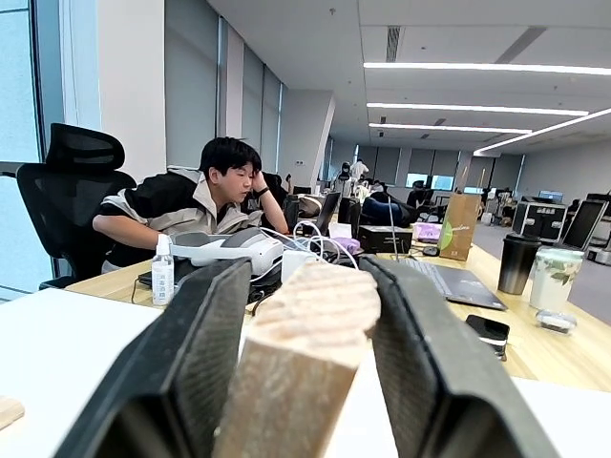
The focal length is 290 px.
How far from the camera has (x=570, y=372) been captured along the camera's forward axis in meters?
0.410

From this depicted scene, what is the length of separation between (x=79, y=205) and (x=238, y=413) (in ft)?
4.186

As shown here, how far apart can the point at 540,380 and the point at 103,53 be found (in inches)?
73.01

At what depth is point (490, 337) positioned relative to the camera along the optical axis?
0.461 metres

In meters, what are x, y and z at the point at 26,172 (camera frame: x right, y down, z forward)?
(-0.903, -0.241, 0.931)

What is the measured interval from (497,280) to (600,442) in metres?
0.541

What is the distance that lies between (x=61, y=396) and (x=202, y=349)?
14.64 inches

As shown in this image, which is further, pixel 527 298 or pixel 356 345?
pixel 527 298

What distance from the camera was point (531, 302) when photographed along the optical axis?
0.635 metres

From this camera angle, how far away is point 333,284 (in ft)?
0.267

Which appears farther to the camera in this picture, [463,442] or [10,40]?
[10,40]

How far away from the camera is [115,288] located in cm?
57.4

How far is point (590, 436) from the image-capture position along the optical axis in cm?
29.9

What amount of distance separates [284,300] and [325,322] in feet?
0.044

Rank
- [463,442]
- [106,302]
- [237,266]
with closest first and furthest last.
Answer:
[463,442] → [237,266] → [106,302]

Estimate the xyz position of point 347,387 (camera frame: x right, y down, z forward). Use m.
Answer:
(0.009, 0.029, 0.060)

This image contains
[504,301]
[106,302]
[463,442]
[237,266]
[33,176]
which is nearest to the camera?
[463,442]

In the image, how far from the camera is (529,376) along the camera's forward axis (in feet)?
1.288

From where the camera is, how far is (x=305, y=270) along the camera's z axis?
0.090 metres

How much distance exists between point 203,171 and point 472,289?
0.838 metres

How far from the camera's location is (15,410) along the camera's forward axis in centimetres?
28.1

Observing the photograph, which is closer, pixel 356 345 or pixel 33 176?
pixel 356 345

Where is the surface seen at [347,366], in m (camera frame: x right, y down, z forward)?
(0.008, 0.024, 0.058)
